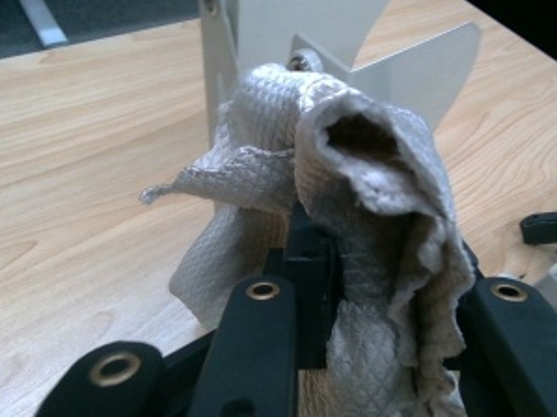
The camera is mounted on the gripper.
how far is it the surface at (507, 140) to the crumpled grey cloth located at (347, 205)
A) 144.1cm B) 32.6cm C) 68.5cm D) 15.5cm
B) 32.6cm
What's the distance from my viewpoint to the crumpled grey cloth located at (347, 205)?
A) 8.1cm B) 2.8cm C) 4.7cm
A) 8.1cm
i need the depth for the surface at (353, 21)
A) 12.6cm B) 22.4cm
B) 22.4cm
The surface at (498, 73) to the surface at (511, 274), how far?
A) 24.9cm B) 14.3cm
A) 24.9cm
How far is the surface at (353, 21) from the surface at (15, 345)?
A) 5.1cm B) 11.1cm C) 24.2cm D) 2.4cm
C) 24.2cm
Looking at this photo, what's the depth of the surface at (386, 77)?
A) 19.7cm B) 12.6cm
B) 12.6cm
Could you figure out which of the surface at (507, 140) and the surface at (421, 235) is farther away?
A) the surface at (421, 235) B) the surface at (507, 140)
B) the surface at (507, 140)
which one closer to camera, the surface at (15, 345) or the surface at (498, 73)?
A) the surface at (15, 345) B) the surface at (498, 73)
A) the surface at (15, 345)
